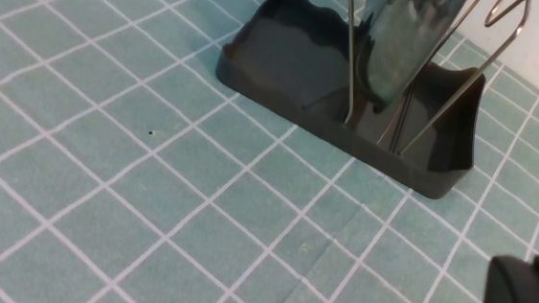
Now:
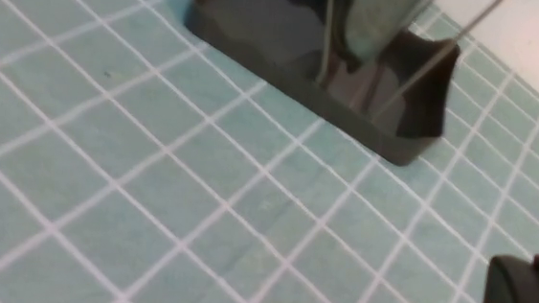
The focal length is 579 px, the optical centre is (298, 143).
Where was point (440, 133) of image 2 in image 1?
[471, 164]
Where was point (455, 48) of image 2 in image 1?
[480, 77]
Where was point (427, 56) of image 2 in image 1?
[453, 87]
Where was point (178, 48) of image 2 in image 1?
[213, 101]
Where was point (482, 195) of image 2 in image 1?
[518, 221]
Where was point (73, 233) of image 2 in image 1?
[130, 287]
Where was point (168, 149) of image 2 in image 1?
[210, 199]
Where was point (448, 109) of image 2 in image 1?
[478, 137]
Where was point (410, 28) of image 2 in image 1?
[433, 60]
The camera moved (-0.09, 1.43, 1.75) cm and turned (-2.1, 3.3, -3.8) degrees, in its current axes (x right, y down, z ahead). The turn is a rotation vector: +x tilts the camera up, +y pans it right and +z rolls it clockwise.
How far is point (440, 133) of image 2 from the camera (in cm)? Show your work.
Match in image 1: (471, 164)
Lens distortion: small
With the camera's turn undone = (471, 164) rotated by (2.1, -3.3, 3.8) degrees = (434, 153)
Shift in y = 153 - 133 = 20 px
Pixels from centre = 153 - 143 = 10 px
Depth = (focal length * move down - pixels from centre * move ahead) / shift = (579 * 1.43 - 10 * 1.75) / 20 = (827.97 - 17.5) / 20 = 810.47 / 20 = 40.5 cm
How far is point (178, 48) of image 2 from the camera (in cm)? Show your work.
Match in image 1: (213, 101)
Lens distortion: small
With the camera's turn undone = (213, 101) rotated by (2.1, -3.3, 3.8) degrees = (182, 72)
Shift in y = 72 - 48 = 24 px
Pixels from centre = 72 - 143 = -71 px
Depth = (focal length * move down - pixels from centre * move ahead) / shift = (579 * 1.43 - (-71) * 1.75) / 24 = (827.97 - (-124.25)) / 24 = 952.22 / 24 = 39.7 cm
